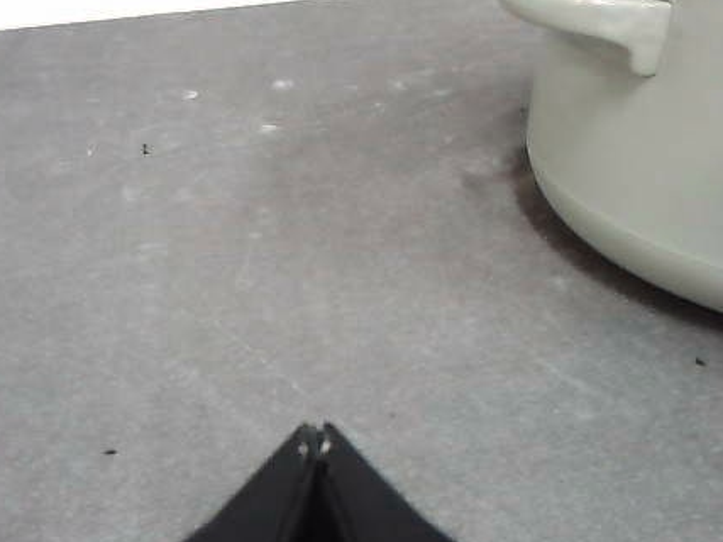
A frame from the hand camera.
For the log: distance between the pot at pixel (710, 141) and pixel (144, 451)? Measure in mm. 219
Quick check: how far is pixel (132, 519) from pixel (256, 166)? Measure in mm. 241
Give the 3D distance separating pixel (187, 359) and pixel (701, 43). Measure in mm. 213
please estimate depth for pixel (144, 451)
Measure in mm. 262
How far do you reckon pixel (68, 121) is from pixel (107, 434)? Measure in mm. 292
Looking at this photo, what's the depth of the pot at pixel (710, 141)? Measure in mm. 267
